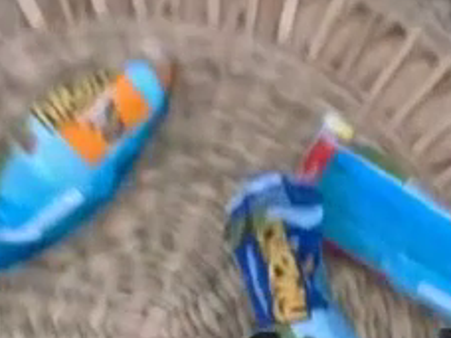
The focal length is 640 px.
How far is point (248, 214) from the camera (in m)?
0.211
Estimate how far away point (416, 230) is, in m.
0.217
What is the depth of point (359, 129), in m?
0.245
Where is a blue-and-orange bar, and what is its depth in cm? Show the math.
Location: (28, 182)
Edge pixels: (2, 163), (76, 228)
Size in pixels = √((76 − 2)² + (228 − 163)²) = 98 px
Actual size ≈ 3.1 cm
Depth = focal length × actual size / size in pixels = 640 × 3.1 / 98 = 20.2 cm
